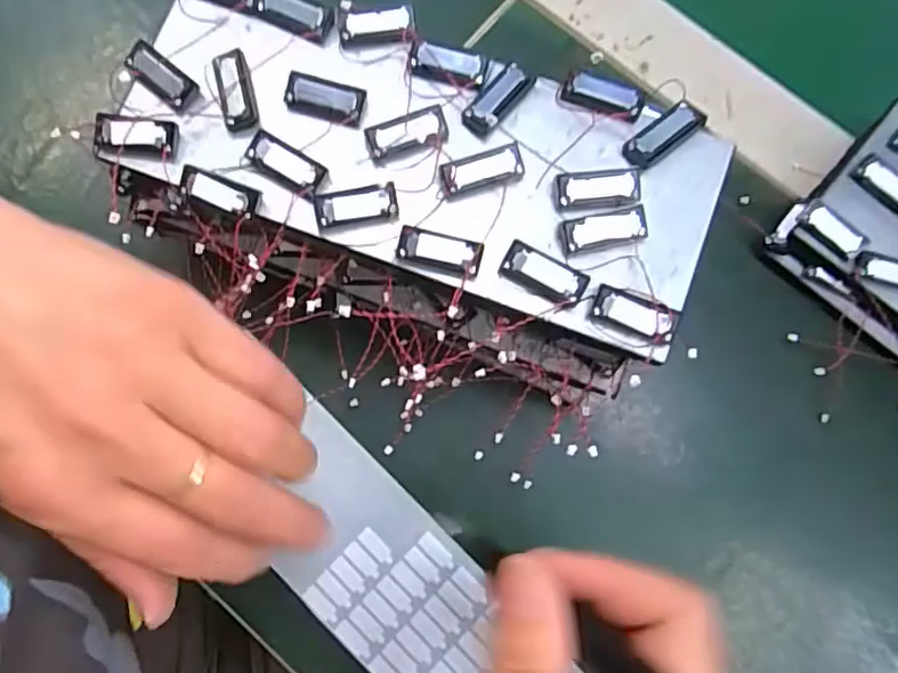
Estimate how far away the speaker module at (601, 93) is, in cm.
21.5
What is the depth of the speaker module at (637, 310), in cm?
20.2
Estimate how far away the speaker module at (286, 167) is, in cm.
21.3
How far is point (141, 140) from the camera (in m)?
0.210
